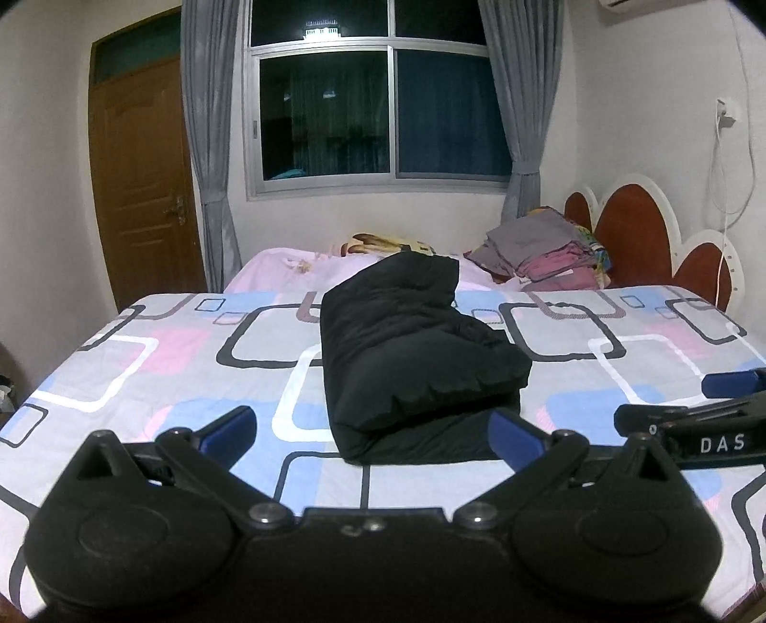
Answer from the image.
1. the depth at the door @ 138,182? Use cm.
About 173.1 cm
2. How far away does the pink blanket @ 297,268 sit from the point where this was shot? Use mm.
About 1282 mm
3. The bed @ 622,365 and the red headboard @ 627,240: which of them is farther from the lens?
The red headboard
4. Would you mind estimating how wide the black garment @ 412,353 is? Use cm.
About 26.0 cm
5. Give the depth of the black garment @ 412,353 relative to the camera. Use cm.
About 39.5 cm
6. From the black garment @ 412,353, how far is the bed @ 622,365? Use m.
About 0.479 m
